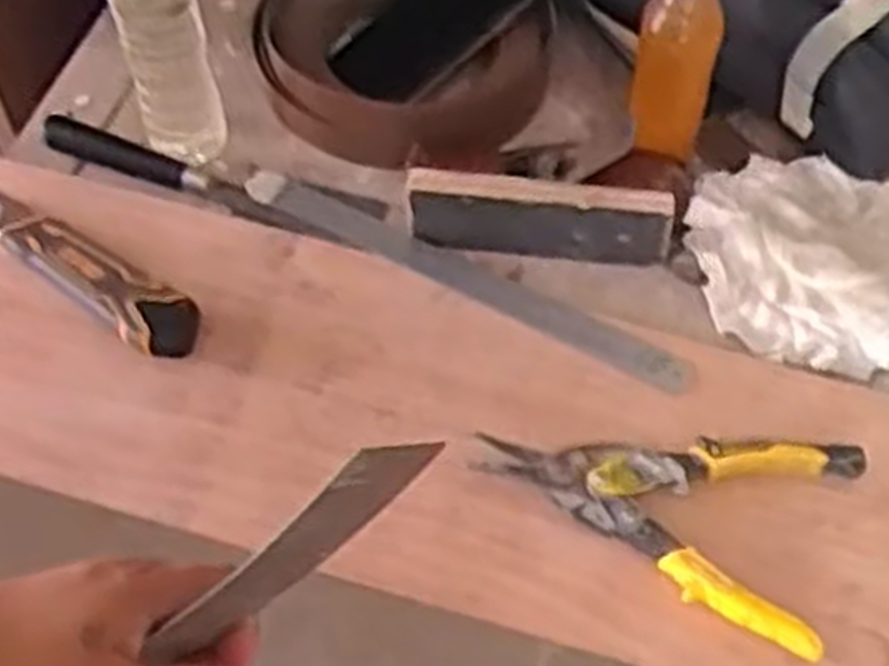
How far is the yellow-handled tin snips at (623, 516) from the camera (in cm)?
78.2
